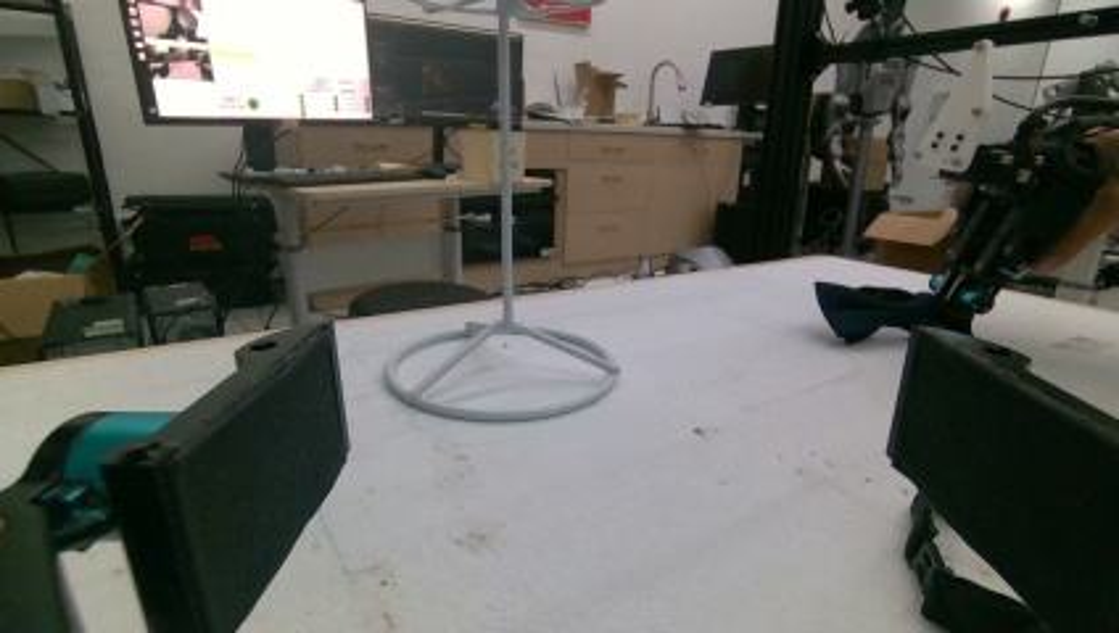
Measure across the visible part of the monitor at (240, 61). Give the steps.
True size ~ 56.8 cm
Endpoints: (133, 61), (365, 61)
Size in the image = 365 - 133 = 232 px
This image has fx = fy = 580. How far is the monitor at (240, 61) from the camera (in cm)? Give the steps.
Distance from the camera = focal length * true size / size in the image = 580 * 56.8 / 232 = 142.0 cm
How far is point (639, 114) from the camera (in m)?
3.196
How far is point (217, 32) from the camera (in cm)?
137.4
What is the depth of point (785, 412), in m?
0.302
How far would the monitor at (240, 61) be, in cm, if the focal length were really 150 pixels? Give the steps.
Distance from the camera = focal length * true size / size in the image = 150 * 56.8 / 232 = 36.7 cm
